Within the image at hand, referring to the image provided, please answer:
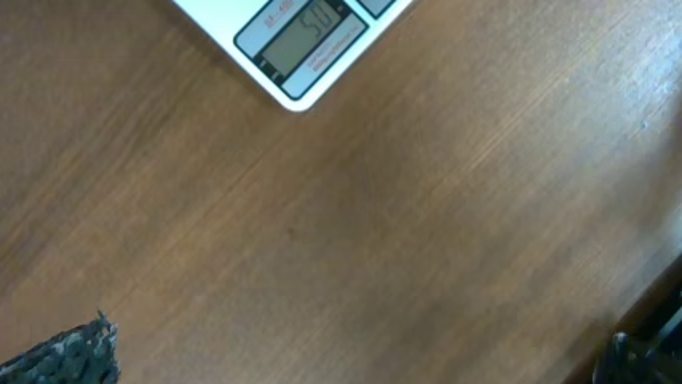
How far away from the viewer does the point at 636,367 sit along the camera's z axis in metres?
0.087

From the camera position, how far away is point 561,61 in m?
0.339

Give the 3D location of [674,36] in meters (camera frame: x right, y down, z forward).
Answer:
(0.228, -0.106, 0.337)

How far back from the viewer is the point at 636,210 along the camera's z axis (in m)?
0.340

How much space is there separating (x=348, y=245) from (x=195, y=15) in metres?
0.175

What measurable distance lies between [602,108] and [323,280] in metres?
0.220

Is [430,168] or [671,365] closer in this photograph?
[671,365]

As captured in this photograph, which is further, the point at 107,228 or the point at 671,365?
the point at 107,228

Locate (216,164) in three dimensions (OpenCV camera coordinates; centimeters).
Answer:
(-8.1, -1.9, 34.6)

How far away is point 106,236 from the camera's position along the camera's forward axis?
1.142ft

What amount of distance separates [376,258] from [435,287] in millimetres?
44

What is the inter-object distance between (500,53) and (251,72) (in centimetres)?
16.5

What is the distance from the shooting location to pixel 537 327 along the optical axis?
13.49 inches

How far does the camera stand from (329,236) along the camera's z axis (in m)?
0.345

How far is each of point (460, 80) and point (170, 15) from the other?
0.198 meters

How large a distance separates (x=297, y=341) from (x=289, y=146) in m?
0.128

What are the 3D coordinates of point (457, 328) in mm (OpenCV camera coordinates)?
(78, 90, 344)

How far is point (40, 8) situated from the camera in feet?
1.143

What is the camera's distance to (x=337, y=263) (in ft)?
1.131

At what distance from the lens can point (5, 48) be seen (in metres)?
0.349
